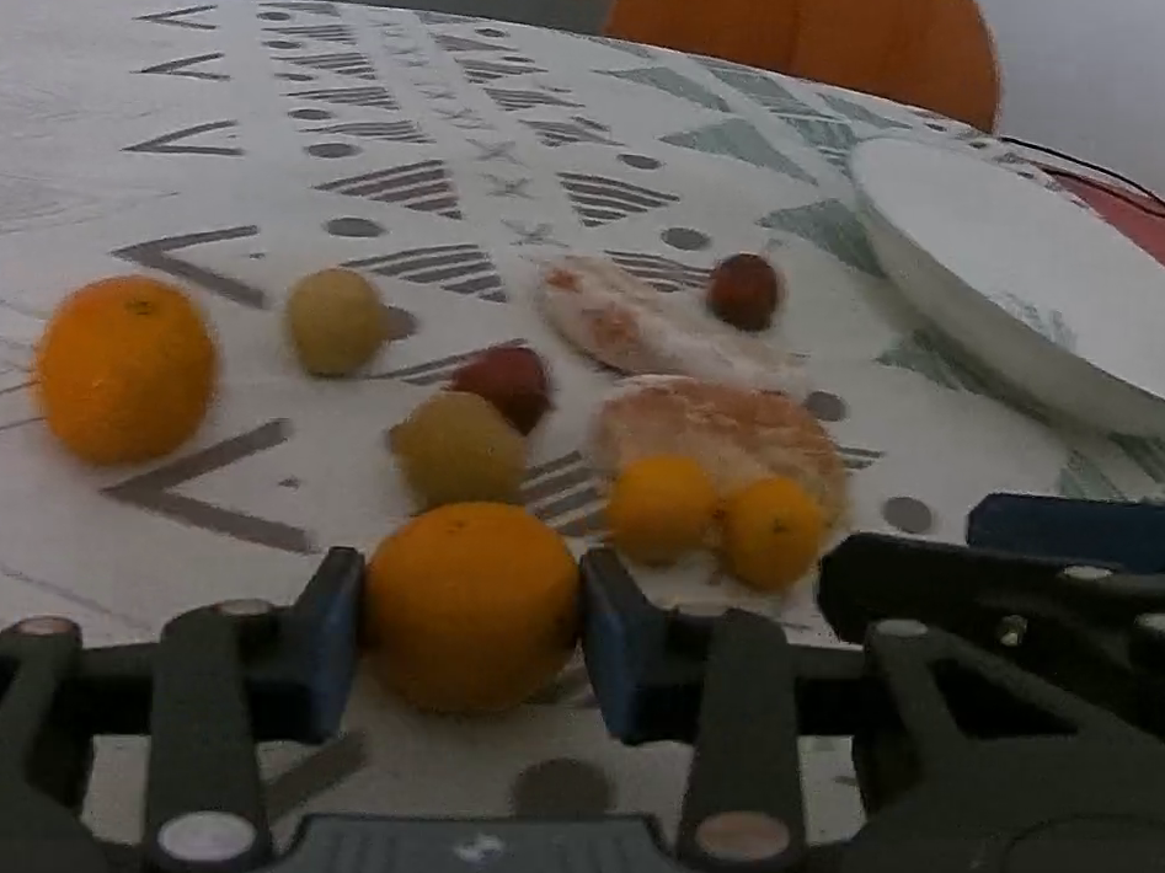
**How wide does the hand have to open to take the yellow-green fruit at pixel [338, 322]?**
It's about 1.0 inches across.

**depth check: the round orange at pixel [127, 360] vs the dark red stemmed fruit at pixel [509, 378], which is farther**
The dark red stemmed fruit lies farther out.

**camera to the yellow-green fruit at pixel [338, 322] distance pls**
Depth: 8.8 inches.

